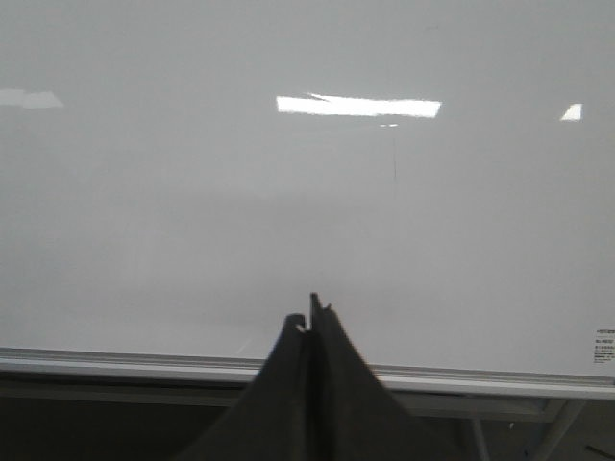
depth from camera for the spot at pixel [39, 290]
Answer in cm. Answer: 36.6
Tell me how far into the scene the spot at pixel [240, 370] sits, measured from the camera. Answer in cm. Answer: 37.8
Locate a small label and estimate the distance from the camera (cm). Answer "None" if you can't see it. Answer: [602, 346], 38.0cm
